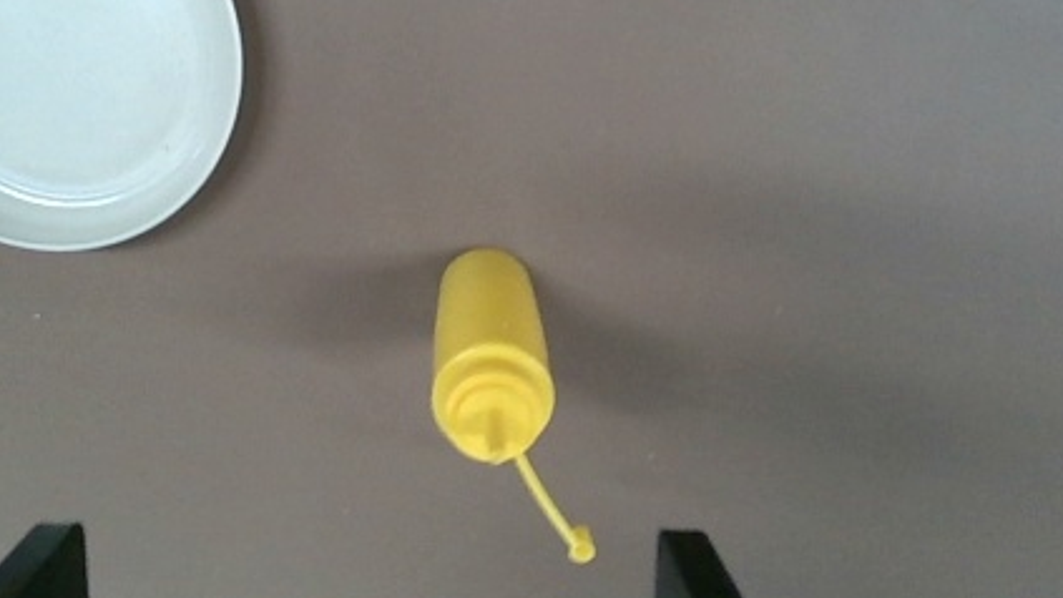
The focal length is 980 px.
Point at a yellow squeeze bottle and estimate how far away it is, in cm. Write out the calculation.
Location: (491, 355)
Opposite edges: (437, 427), (553, 401)
Size in pixels = √((553 - 437)² + (427 - 401)²) = 119 px
Real size ≈ 4.5 cm
Depth = focal length × real size / size in pixels = 980 × 4.5 / 119 = 37.1 cm
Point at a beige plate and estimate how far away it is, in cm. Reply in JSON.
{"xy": [38, 41], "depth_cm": 48.2}
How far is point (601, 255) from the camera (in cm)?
50.5
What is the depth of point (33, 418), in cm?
54.2
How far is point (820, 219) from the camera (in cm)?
49.5
